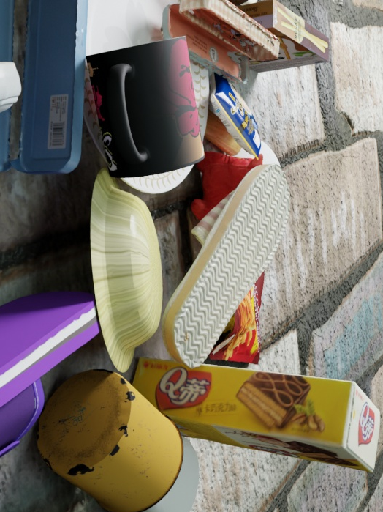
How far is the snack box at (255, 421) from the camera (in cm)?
67.6
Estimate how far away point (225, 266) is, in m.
0.684
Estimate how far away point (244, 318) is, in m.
0.828
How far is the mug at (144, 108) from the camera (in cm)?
53.6
